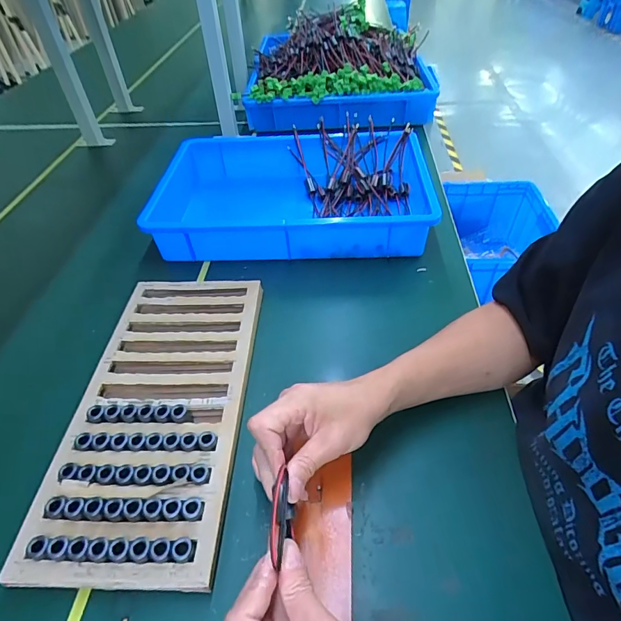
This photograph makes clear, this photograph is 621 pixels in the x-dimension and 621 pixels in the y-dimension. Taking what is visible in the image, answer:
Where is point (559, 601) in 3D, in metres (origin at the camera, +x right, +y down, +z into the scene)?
(0.196, 0.229, 0.325)

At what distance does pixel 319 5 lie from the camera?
2346mm

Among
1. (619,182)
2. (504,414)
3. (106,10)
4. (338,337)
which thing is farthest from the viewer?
(106,10)

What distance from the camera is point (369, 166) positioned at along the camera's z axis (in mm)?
762

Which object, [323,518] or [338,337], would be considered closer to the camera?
[323,518]

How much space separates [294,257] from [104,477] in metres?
0.378

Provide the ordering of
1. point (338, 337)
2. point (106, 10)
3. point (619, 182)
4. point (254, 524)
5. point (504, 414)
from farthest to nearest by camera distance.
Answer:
1. point (106, 10)
2. point (338, 337)
3. point (504, 414)
4. point (254, 524)
5. point (619, 182)

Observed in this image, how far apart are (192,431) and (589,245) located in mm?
384

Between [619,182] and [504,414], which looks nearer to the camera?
[619,182]

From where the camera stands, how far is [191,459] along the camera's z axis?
0.398 metres

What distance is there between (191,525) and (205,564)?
0.035 meters

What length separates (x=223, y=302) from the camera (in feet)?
1.805

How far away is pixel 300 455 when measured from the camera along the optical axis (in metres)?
0.340

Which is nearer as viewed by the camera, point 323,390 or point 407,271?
point 323,390

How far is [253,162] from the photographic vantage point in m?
0.773

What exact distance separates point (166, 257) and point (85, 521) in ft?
1.232

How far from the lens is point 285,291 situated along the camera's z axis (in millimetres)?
579

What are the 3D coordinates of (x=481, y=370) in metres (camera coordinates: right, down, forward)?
(0.174, 0.061, 0.420)

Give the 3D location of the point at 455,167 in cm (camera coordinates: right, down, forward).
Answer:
(76.7, -75.6, 218.1)

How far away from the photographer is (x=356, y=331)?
596 mm

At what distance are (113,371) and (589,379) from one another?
0.462 metres

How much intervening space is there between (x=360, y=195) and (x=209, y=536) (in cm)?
55.8

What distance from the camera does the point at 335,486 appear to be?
15.28 inches
